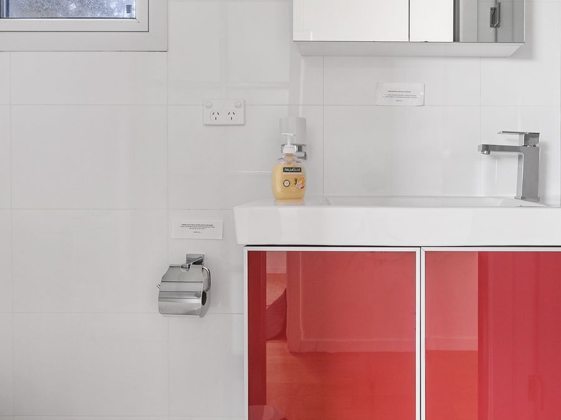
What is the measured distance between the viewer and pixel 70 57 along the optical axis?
1.54 meters

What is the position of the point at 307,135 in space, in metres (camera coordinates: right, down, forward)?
(0.08, -0.21, 1.45)

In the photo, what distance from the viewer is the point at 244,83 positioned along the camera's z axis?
147 centimetres

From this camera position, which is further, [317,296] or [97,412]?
[97,412]

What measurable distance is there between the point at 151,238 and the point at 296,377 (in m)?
0.63

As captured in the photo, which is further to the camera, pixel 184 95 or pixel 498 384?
pixel 184 95

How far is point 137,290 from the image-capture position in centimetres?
155

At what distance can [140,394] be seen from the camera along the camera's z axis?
5.12 feet

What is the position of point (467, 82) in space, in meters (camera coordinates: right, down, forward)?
(0.53, -0.36, 1.38)

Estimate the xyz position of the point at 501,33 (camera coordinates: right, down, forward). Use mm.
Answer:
(567, -454, 1241)

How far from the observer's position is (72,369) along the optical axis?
5.22 feet

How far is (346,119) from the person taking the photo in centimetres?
144

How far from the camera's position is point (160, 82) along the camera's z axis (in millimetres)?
1509

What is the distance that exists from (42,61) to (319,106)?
791 millimetres

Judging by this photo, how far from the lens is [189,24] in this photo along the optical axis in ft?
4.88

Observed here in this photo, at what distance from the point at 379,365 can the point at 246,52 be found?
908 millimetres

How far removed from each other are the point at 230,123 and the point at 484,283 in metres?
0.81

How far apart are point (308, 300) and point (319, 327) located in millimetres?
62

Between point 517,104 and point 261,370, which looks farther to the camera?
point 517,104

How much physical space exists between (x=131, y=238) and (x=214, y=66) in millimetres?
538

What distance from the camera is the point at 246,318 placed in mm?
1132
